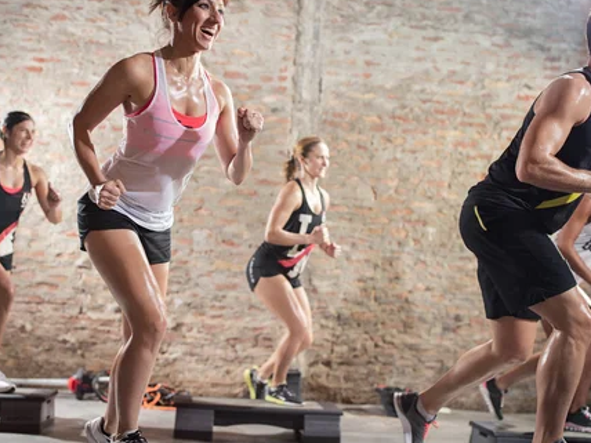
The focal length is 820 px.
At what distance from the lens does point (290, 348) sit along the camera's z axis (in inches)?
225

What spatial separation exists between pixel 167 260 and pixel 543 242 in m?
1.49

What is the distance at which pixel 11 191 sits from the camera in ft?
18.0

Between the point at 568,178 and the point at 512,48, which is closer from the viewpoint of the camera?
the point at 568,178

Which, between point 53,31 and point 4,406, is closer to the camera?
point 4,406

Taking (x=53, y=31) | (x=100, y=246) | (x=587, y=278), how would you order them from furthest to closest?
(x=53, y=31), (x=587, y=278), (x=100, y=246)

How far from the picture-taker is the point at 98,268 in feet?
9.73

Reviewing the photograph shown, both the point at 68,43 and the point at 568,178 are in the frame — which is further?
the point at 68,43

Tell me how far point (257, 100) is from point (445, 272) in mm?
2328

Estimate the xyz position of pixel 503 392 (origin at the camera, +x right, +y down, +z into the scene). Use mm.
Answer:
(1418, 1169, 5589)

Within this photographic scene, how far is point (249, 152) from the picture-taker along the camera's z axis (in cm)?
333

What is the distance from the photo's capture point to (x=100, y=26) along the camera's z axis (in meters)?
7.33

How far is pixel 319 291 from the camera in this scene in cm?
736

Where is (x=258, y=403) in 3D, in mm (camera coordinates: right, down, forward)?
(-246, 1222, 5447)

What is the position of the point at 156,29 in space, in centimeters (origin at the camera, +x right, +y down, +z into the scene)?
(-125, -173, 734)

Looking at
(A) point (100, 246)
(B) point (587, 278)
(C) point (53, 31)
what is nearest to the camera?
(A) point (100, 246)

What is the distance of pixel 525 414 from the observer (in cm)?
736

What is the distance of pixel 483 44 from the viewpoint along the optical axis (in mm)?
7686

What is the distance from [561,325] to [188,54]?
177cm

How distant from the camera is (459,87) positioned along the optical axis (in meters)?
7.63

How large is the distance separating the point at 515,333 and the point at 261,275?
2.53 meters

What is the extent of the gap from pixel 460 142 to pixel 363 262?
4.70 ft

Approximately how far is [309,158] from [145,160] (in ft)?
9.47
